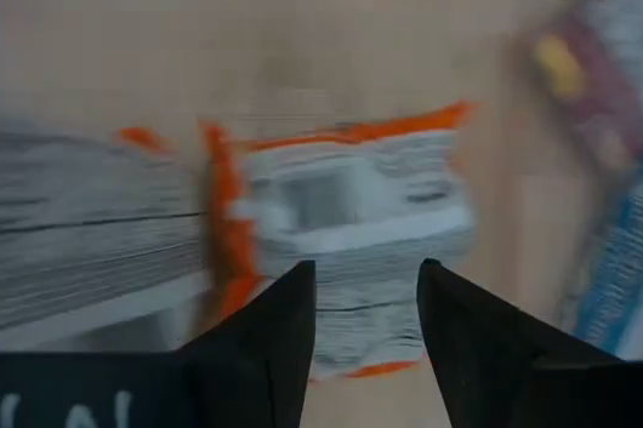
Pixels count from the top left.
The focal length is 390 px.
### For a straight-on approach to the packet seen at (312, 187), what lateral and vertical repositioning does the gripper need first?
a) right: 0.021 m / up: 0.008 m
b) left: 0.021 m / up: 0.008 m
b) left: 0.021 m / up: 0.008 m

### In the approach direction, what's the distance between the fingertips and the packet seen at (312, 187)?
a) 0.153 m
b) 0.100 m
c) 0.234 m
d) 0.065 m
d) 0.065 m

